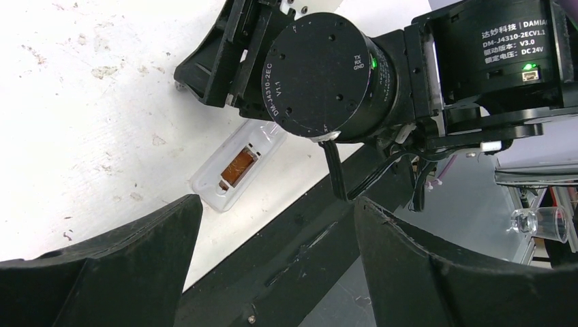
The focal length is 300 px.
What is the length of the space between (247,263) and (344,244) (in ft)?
0.51

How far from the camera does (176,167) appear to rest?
310 millimetres

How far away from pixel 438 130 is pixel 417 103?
0.02 m

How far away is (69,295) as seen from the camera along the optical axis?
0.06m

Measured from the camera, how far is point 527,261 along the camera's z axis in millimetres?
806

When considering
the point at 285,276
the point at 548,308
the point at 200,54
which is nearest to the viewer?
the point at 548,308

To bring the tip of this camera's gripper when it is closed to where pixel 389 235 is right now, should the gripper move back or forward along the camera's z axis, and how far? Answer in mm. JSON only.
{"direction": "back", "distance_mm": 51}

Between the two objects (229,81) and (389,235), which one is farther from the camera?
(229,81)

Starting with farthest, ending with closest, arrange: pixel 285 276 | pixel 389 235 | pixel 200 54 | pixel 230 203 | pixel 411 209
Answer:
pixel 411 209
pixel 285 276
pixel 230 203
pixel 200 54
pixel 389 235

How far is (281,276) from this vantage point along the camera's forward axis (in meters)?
0.37

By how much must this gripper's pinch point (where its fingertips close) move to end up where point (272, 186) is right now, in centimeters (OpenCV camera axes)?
(-1.4, 0.7, 22.3)

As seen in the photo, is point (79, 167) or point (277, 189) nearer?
point (79, 167)

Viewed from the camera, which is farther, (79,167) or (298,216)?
(298,216)

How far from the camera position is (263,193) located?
0.36 meters

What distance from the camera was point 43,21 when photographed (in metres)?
0.26

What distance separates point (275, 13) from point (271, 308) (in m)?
0.32

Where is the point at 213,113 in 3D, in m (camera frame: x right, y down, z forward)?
(-0.084, -0.061, 0.337)

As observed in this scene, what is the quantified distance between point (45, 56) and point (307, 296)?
1.246 ft

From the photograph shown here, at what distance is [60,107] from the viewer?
25.8 centimetres

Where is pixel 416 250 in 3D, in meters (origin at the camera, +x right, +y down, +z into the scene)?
(0.035, 0.023, 0.080)

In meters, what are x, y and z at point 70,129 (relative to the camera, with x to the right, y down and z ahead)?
(-0.194, -0.034, 0.261)

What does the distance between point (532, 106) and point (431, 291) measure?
0.13 meters

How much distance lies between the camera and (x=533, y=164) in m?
0.70

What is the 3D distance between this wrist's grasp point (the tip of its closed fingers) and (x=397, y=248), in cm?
7.0

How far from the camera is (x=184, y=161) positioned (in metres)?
0.31

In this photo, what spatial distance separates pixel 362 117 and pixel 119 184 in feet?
0.80

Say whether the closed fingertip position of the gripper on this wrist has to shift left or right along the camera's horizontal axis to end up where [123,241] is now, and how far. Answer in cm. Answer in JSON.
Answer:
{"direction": "left", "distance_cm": 4.2}
